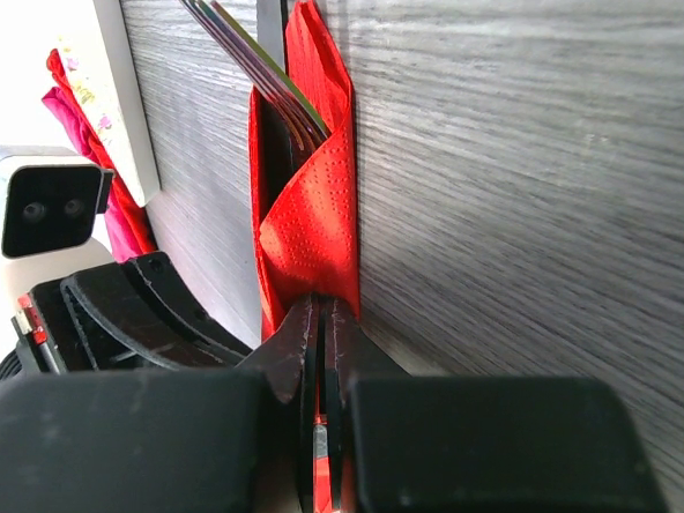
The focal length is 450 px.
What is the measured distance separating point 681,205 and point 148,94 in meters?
0.27

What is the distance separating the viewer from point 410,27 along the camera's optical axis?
0.08 m

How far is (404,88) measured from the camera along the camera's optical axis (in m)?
0.09

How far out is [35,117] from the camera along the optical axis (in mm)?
585

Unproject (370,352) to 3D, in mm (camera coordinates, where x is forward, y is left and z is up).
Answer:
(93, -6, -20)

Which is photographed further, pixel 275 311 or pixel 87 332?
pixel 87 332

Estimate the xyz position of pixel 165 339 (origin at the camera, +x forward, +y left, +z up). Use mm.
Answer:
(179, 70, -33)

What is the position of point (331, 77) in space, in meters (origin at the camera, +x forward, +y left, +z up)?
(0.104, 0.003, 0.041)

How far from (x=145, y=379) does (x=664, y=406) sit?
76 mm

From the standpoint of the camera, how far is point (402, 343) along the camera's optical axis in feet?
0.43

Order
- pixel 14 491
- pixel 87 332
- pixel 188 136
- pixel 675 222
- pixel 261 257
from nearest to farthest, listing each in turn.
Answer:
1. pixel 14 491
2. pixel 675 222
3. pixel 261 257
4. pixel 87 332
5. pixel 188 136

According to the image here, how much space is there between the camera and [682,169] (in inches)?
2.24

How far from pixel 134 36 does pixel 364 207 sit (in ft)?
0.66

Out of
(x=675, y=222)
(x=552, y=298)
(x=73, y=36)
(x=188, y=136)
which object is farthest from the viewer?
(x=73, y=36)

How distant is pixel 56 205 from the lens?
0.19 m

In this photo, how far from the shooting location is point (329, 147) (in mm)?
111

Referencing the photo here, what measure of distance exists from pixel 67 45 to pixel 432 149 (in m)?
0.44

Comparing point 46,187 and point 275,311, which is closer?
point 275,311

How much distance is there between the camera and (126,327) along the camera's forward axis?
0.570 feet

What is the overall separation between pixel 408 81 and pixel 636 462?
7.7 cm

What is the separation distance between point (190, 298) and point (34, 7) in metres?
0.50

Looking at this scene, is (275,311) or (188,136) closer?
(275,311)

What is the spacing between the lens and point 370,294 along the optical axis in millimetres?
136
